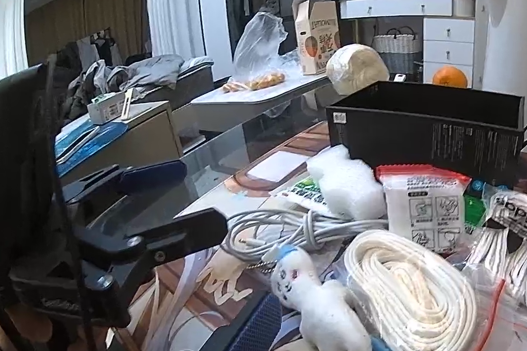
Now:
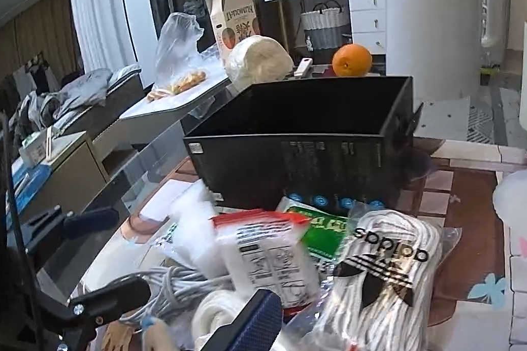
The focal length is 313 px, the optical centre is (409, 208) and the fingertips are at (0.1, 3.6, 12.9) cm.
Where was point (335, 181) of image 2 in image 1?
[473, 165]
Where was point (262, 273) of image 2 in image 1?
[424, 217]
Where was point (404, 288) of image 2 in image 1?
out of view
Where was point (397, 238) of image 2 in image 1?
out of view
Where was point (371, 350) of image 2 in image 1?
[516, 286]
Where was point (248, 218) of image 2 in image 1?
[413, 172]
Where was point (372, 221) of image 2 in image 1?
[506, 196]
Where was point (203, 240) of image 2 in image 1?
[363, 186]
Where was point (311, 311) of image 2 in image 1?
[460, 256]
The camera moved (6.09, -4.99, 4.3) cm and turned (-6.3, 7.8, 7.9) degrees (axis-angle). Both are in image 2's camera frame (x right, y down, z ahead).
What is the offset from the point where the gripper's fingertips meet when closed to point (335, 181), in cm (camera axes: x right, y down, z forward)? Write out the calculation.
In image 1: (473, 165)
Lens distortion: small
Without the rotation = (473, 165) rotated by (6.3, -7.8, -7.9) degrees = (422, 125)
Parallax in x = 422 - 335 = 87 px
Pixels from centre = 422 - 409 = 13 px
Depth = (focal length * move right - pixels from centre * move ahead) / parallax = (313 * 6.09 - 13 * 4.3) / 87 = (1906.17 - 55.9) / 87 = 1850.27 / 87 = 21.3 cm
Right of the camera ~ -5.2 cm
Down from the camera ~ -1.8 cm
From the fingertips = (right, down, depth) - fingertips = (-5.2, -1.8, 21.3) - (0.1, 3.6, 12.9) = (-5.3, -5.4, 8.4) cm
Between the fingers? no
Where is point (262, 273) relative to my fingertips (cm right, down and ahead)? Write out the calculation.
In image 1: (424, 217)
Lens distortion: too large to triangulate
Estimated depth ~ 15.3 cm
Right of the camera ~ -7.9 cm
Down from the camera ~ 3.5 cm
From the fingertips = (right, down, depth) - fingertips = (-7.9, 3.5, 15.3) - (0.1, 3.6, 12.9) = (-8.0, -0.1, 2.4) cm
Between the fingers? no
